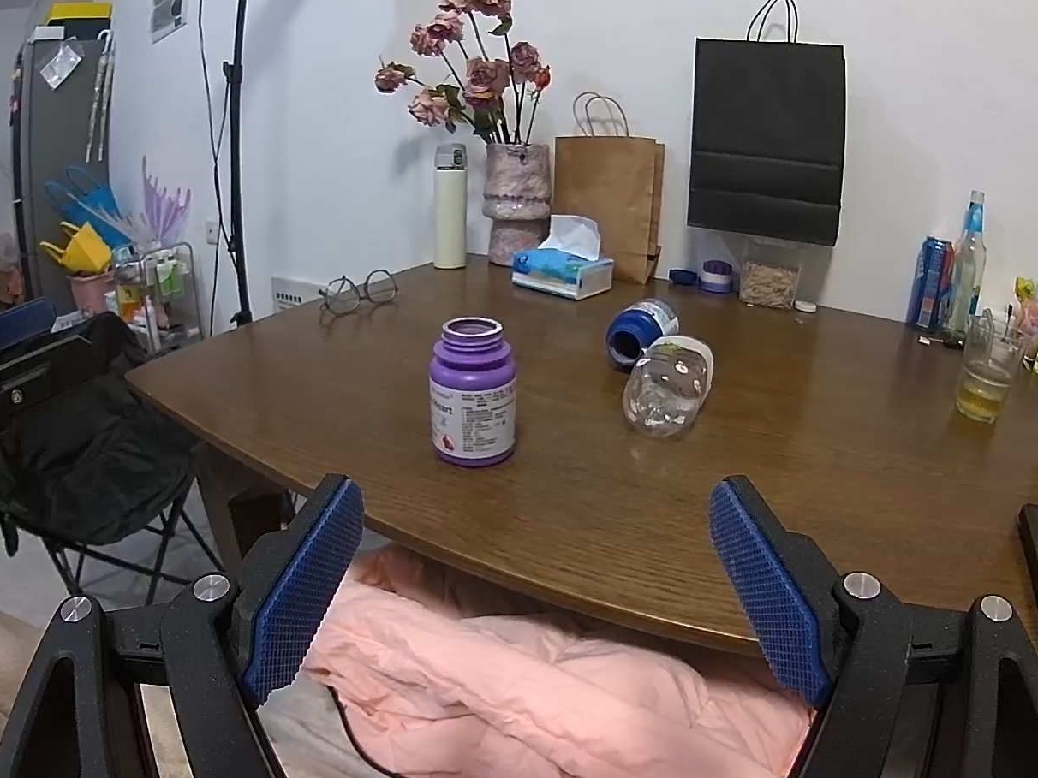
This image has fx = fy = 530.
Whats the length of the purple jar
(Unit: centimetres) No need to be exact. Digits only. 11
Not the length, the width: how wide is the purple jar, in centimetres? No need to be exact. Digits only. 6
how far is it the purple jar located at (x=470, y=366) to the tissue box located at (x=542, y=270)
(Unit: centimetres) No need to be exact. Digits only. 49
For my depth test, please say which of the tissue box and the purple jar is the farther object. tissue box
